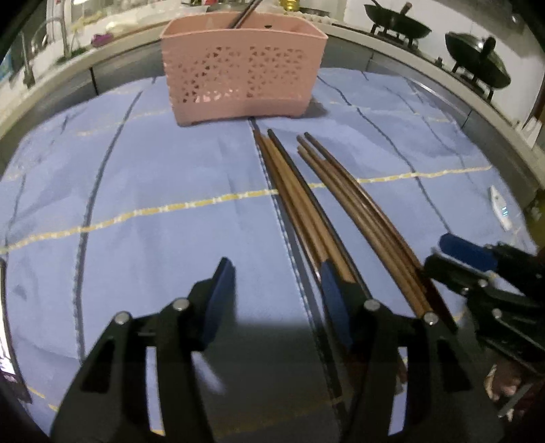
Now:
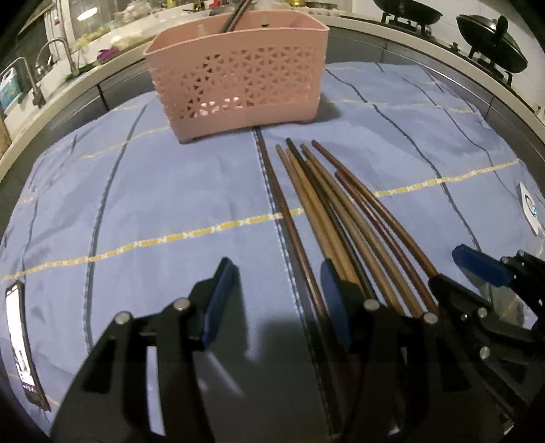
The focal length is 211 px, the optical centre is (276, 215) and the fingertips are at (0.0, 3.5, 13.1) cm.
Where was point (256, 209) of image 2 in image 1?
[254, 185]
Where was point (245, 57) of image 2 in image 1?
[251, 53]
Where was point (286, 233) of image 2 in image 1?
[281, 206]
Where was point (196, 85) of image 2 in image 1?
[203, 72]
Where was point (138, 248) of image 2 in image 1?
[138, 217]
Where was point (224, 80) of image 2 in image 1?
[230, 71]
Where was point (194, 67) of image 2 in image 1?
[204, 55]
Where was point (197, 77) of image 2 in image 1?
[205, 65]
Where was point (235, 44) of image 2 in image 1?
[243, 40]
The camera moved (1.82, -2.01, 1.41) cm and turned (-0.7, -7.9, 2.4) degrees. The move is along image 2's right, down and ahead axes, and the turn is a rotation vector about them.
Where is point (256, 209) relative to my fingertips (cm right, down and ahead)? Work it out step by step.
Same point in image 1: (254, 185)
Lens distortion: small
Without the rotation = (254, 185) rotated by (0.7, 7.9, -2.4) degrees = (282, 183)
Disparity in x = 282 - 256 = 26 px
Pixels from centre = 282 - 276 = 6 px
Depth = (focal length · move right - pixels from centre · move ahead) / disparity = (211 · 1.82 - 6 · 1.41) / 26 = (384.02 - 8.46) / 26 = 375.56 / 26 = 14.4 cm
Right of the camera = (x - centre x) · depth / focal length = (256 - 276) · 14.4 / 211 = -1.4 cm
Down from the camera = (y - centre y) · depth / focal length = (209 - 215) · 14.4 / 211 = -0.4 cm
Offset = (right, down, depth) - fingertips = (-1.4, -0.4, 14.4) - (0.0, 3.5, 13.1) = (-1.4, -3.9, 1.3) cm
Is that point where the fingertips would close? no
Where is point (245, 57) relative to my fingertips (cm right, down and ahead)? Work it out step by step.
Same point in image 1: (251, 53)
Lens distortion: large, but it mostly cancels out here
Without the rotation = (251, 53) rotated by (0.7, 7.9, -2.4) degrees = (273, 51)
Disparity in x = 273 - 245 = 28 px
Pixels from centre = 273 - 276 = -3 px
Depth = (focal length · move right - pixels from centre · move ahead) / disparity = (211 · 1.82 - (-3) · 1.41) / 28 = (384.02 - (-4.23)) / 28 = 388.25 / 28 = 13.9 cm
Right of the camera ≈ -2.6 cm
Down from the camera ≈ -13.3 cm
Offset = (right, down, depth) - fingertips = (-2.6, -13.3, 13.9) - (0.0, 3.5, 13.1) = (-2.6, -16.8, 0.8) cm
Is that point where the fingertips would close? no
